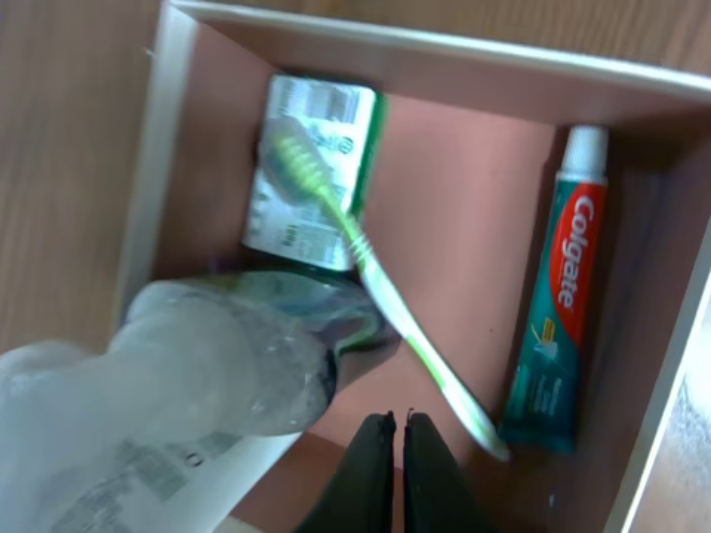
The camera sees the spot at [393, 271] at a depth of 242 mm.
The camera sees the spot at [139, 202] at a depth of 189 mm.
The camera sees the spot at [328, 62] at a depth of 197 mm.
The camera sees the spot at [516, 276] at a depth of 221 mm.
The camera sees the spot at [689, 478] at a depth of 205 mm.
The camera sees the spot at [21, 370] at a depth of 109 mm.
